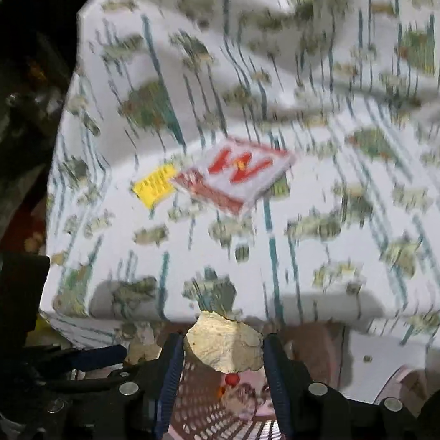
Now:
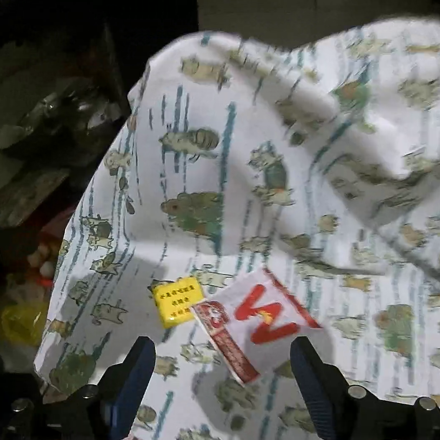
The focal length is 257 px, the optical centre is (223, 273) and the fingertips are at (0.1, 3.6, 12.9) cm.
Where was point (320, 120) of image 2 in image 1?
[210, 1]
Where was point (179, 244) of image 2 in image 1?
[146, 149]
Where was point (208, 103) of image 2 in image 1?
[128, 23]
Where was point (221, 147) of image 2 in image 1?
[146, 42]
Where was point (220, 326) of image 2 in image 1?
[198, 183]
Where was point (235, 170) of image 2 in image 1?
[163, 54]
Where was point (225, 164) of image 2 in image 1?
[154, 53]
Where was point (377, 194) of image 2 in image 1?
[288, 41]
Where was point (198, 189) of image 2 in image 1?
[142, 83]
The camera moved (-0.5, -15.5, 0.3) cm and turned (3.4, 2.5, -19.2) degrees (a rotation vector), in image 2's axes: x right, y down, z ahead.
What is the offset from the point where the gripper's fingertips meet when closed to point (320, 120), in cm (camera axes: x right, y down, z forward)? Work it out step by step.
In image 1: (210, 1)
Lens distortion: too large to triangulate
Depth by eye ~ 17.7 cm
Right of the camera ~ 8.1 cm
Down from the camera ~ -12.8 cm
From the fingertips = (right, down, depth) - fingertips = (8.1, -12.8, 17.7) - (0.1, 3.6, 12.9) = (8.0, -16.4, 4.8) cm
Is that point where the fingertips would close? no
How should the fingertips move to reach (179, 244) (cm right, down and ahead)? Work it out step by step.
In image 1: (146, 149)
Lens distortion: too large to triangulate
Depth by eye ~ 34.5 cm
Right of the camera = (x - centre x) * depth / focal length = (179 - 223) * 34.5 / 257 = -5.9 cm
Down from the camera = (y - centre y) * depth / focal length = (244 - 273) * 34.5 / 257 = -3.9 cm
From the fingertips = (right, down, depth) - fingertips = (-5.9, -3.9, 34.5) - (0.1, 3.6, 12.9) = (-6.0, -7.5, 21.6) cm
Is that point where the fingertips would close? no
